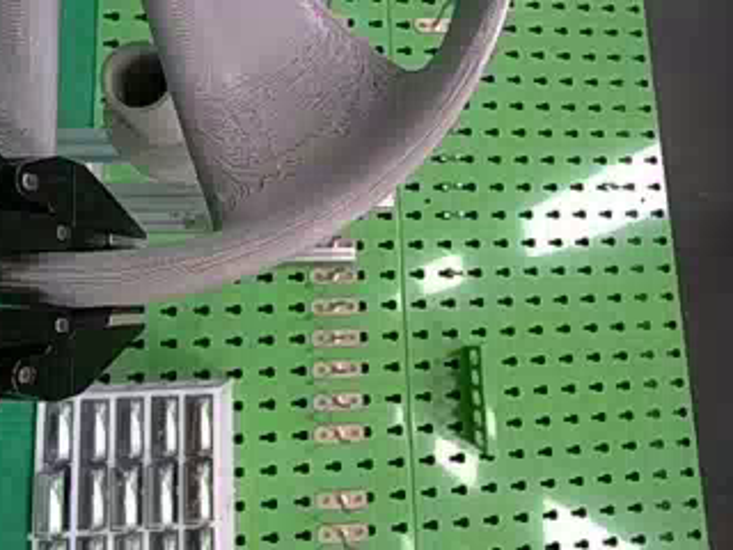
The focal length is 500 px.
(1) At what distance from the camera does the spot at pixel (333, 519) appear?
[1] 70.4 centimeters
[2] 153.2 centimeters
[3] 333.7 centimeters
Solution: 1
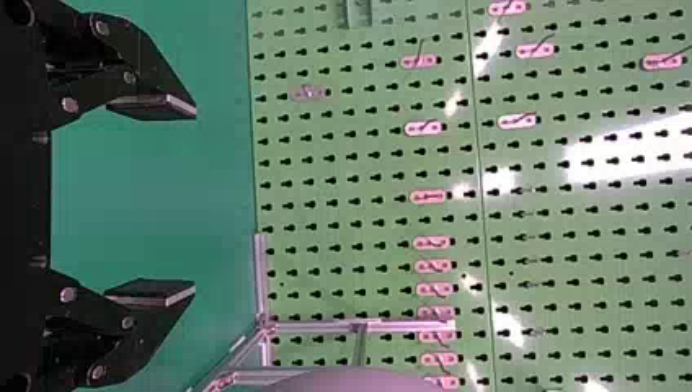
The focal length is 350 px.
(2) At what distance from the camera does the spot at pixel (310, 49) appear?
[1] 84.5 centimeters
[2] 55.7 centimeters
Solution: 1
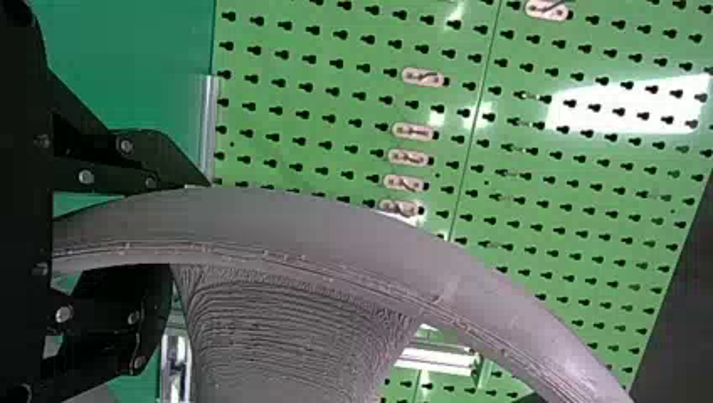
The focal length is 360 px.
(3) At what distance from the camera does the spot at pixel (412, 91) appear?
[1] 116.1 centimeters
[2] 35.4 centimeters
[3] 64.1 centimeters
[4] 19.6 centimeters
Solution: 3
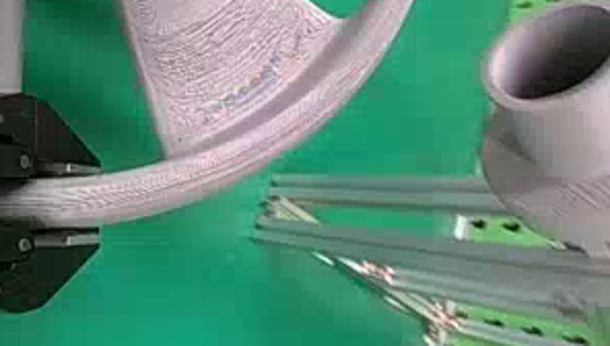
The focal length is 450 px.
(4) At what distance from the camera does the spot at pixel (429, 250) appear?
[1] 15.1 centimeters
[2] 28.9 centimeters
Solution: 2
